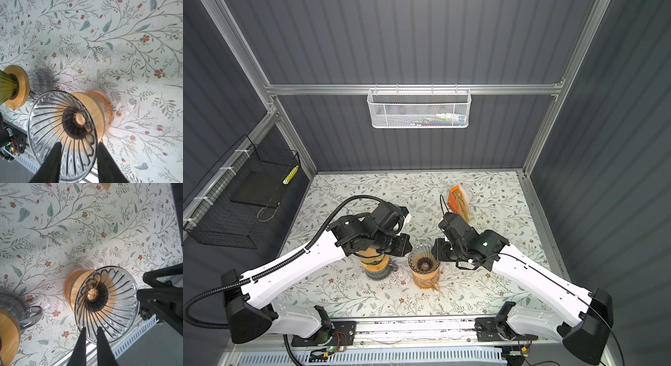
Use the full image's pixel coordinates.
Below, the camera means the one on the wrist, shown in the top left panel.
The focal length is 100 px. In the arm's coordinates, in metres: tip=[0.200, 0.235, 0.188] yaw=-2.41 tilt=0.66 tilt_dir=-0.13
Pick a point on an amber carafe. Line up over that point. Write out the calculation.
Amber carafe: at (109, 109)
Spot straight below the gripper: (100, 123)
Error right in the image ≈ -0.002 m
Error up in the image ≈ 0.007 m
Image right, in the arm's axes = (cos(yaw), sin(yaw)) = (cos(-2.41), sin(-2.41)) = (-0.744, -0.668)
Image up, in the arm's axes = (-sin(yaw), cos(yaw)) = (0.668, -0.744)
Move = error right × image right + error up × image up = -0.002 × (-0.744, -0.668) + 0.007 × (0.668, -0.744) = (0.006, -0.004) m
Target = tip + move = (0.200, 0.235) + (0.006, -0.004) = (0.206, 0.231) m
Distance to move = √(0.006² + (-0.004)²) = 0.007 m
Lined up to begin with (within 0.02 m)? 0.007 < 0.02, so yes
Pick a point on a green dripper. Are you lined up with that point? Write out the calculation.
Green dripper: at (6, 85)
Spot straight below the gripper: (100, 123)
Error right in the image ≈ -0.177 m
Error up in the image ≈ 0.058 m
Image right, in the arm's axes = (cos(yaw), sin(yaw)) = (cos(-2.41), sin(-2.41)) = (-0.744, -0.668)
Image up, in the arm's axes = (-sin(yaw), cos(yaw)) = (0.668, -0.744)
Move = error right × image right + error up × image up = -0.177 × (-0.744, -0.668) + 0.058 × (0.668, -0.744) = (0.170, 0.075) m
Target = tip + move = (0.200, 0.235) + (0.170, 0.075) = (0.370, 0.310) m
Distance to move = √(0.170² + 0.075²) = 0.186 m
Lined up (within 0.02 m)? 0.186 ≥ 0.02, so no
